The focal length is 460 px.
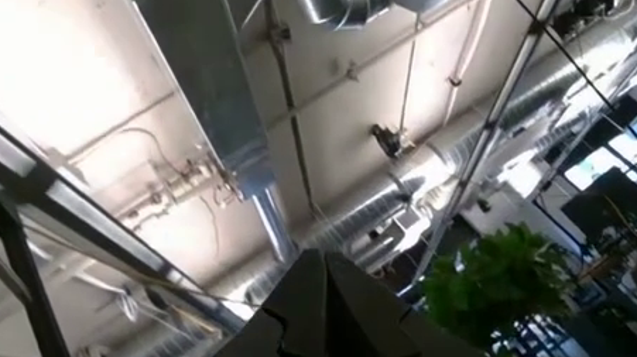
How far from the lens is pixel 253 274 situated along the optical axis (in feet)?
13.748

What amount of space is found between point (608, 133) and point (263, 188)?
14.215 ft

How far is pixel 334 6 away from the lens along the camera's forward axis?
2276 mm

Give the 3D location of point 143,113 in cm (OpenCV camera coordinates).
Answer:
(-102.8, -38.1, 262.1)

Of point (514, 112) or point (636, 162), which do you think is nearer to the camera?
point (514, 112)

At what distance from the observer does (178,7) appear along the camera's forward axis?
1.780 m

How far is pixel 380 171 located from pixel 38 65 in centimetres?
322.8

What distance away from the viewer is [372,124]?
13.061ft

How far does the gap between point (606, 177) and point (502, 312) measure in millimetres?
5071

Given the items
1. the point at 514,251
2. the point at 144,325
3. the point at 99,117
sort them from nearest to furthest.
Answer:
the point at 514,251 < the point at 99,117 < the point at 144,325

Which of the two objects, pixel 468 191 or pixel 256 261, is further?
pixel 468 191

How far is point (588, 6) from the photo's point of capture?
13.736ft

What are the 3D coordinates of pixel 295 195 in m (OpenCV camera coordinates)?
(-0.208, 0.151, 4.079)

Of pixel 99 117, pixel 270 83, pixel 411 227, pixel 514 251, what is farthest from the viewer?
pixel 411 227

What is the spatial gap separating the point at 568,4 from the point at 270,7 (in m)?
3.011

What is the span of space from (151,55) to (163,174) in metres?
0.937

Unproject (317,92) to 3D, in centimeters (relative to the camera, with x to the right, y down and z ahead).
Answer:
(-1.7, -61.4, 330.0)

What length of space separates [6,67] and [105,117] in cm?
57.9

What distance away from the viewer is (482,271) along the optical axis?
2.179 ft

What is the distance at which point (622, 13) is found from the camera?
4.472 metres

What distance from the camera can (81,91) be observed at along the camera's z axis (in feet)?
7.548

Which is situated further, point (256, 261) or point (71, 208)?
point (256, 261)

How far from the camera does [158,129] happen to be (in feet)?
9.129
